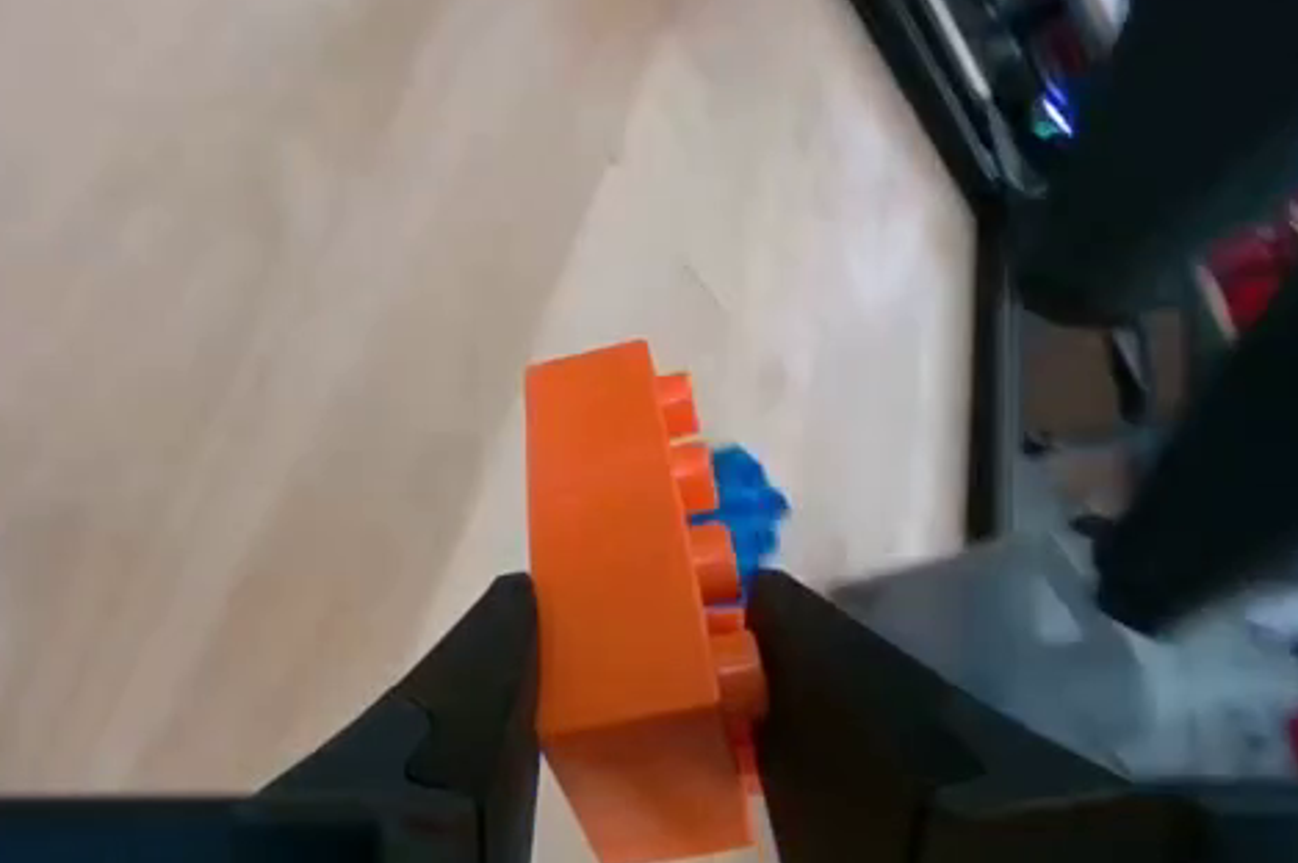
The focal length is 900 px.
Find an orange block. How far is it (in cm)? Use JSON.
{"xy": [626, 598], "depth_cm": 9.9}
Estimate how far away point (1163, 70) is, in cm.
8.5
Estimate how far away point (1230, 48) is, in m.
0.081
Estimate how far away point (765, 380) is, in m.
0.364
